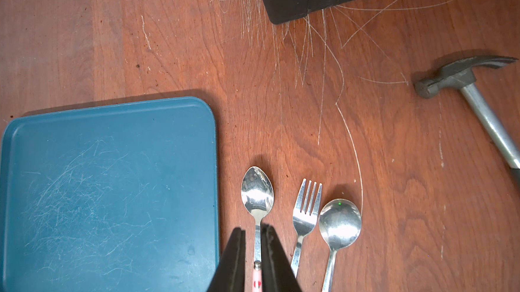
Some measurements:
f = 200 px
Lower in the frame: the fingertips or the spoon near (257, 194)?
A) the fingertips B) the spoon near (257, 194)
A
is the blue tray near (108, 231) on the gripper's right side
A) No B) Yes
A
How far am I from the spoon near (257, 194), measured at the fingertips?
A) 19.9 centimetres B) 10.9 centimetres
B
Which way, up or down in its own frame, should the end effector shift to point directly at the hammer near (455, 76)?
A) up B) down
A
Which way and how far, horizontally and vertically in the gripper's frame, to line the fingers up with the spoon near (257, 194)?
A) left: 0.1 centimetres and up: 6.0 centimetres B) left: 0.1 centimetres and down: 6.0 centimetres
B
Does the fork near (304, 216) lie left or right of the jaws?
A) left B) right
B
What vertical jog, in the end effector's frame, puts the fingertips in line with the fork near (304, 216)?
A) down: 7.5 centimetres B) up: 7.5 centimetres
A
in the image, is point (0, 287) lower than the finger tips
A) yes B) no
A
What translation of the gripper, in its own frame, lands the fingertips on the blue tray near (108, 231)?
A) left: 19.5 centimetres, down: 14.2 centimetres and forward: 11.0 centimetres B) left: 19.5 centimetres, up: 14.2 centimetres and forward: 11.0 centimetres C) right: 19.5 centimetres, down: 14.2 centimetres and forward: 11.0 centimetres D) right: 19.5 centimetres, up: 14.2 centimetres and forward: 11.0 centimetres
A
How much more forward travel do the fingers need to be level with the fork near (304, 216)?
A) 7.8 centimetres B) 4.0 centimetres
A
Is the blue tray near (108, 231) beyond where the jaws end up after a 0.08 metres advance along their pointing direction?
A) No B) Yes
B
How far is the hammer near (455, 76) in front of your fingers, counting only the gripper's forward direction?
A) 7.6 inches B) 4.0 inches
B
